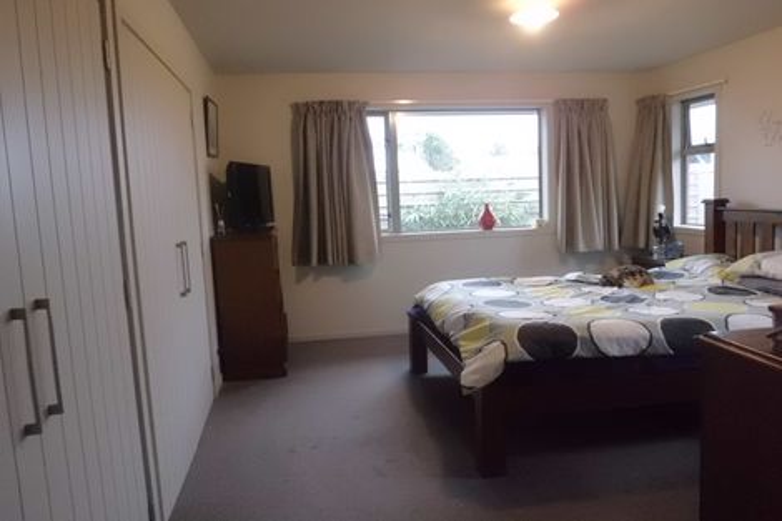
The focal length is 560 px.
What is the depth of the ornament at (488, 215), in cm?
540.3
